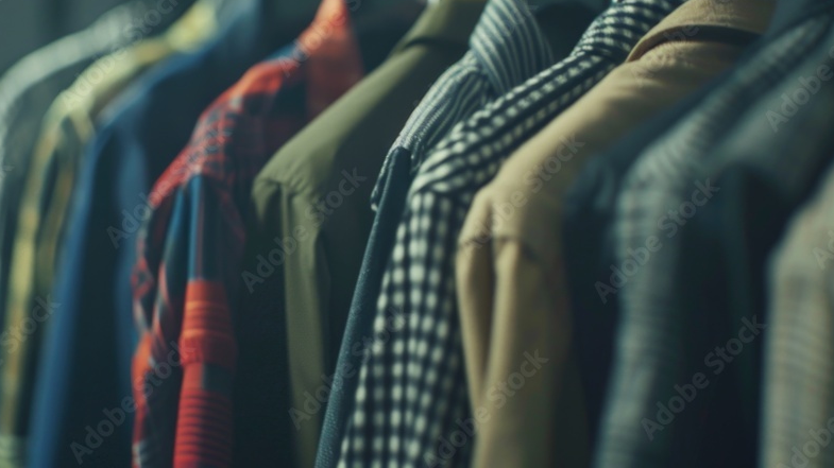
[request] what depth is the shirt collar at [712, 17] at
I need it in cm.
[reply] 110.1 cm
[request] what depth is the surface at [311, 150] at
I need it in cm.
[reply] 118.6 cm
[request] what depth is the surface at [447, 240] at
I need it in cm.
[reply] 100.0 cm
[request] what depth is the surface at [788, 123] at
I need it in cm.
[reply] 86.4 cm
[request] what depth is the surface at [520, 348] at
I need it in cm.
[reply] 94.8 cm
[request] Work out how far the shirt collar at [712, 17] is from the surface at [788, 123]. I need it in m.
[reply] 0.254 m
